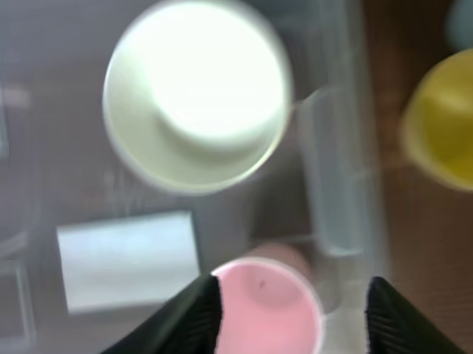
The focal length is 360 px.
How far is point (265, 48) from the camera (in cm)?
21.8
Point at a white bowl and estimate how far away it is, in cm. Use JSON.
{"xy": [197, 89], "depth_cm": 27.9}
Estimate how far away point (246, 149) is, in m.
0.28
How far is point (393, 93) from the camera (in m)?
0.28
